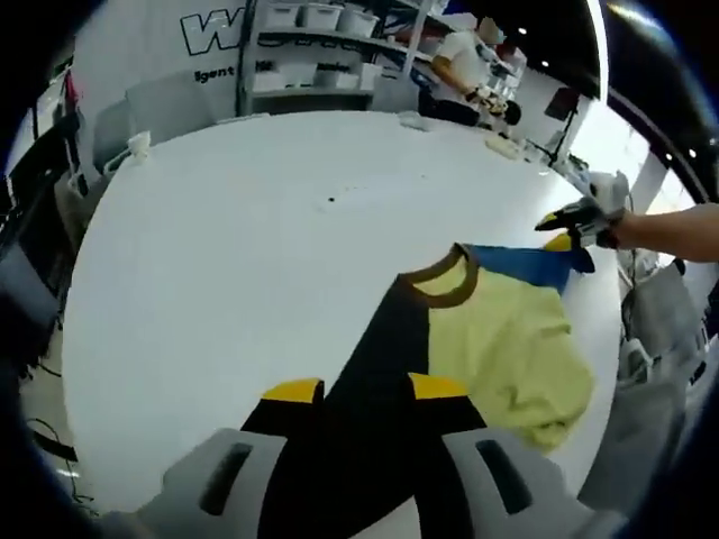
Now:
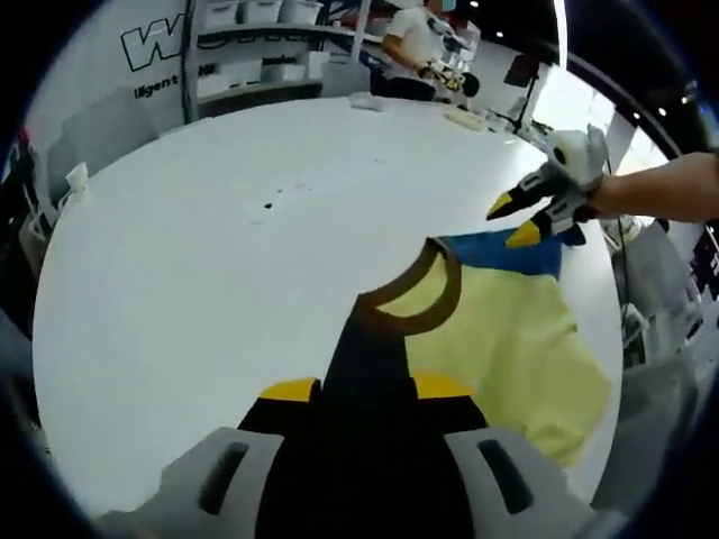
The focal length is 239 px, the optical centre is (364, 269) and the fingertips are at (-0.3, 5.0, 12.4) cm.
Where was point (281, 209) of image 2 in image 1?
[334, 207]
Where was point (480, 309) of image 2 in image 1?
[489, 300]
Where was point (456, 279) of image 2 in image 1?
[474, 275]
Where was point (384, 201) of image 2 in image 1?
[424, 211]
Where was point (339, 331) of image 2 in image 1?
[381, 298]
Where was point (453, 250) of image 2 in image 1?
[474, 256]
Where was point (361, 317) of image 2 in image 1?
[399, 289]
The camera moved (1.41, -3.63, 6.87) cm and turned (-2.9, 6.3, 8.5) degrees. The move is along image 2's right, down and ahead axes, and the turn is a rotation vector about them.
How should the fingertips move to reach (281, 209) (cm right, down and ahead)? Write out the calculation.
Same point in image 1: (334, 207)
Lens distortion: too large to triangulate
Estimated depth ≈ 27.6 cm
Right of the camera ≈ -10.2 cm
Down from the camera ≈ -7.4 cm
From the fingertips = (right, down, depth) − fingertips = (-10.2, -7.4, 27.6) − (-0.3, 5.0, 12.4) = (-9.9, -12.4, 15.2) cm
Between the fingers? no
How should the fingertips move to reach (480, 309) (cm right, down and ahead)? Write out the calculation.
Same point in image 1: (489, 300)
Lens distortion: too large to triangulate
Estimated depth ≈ 22.0 cm
Right of the camera ≈ 11.8 cm
Down from the camera ≈ 4.0 cm
From the fingertips = (right, down, depth) − fingertips = (11.8, 4.0, 22.0) − (-0.3, 5.0, 12.4) = (12.1, -1.0, 9.6) cm
Between the fingers? no
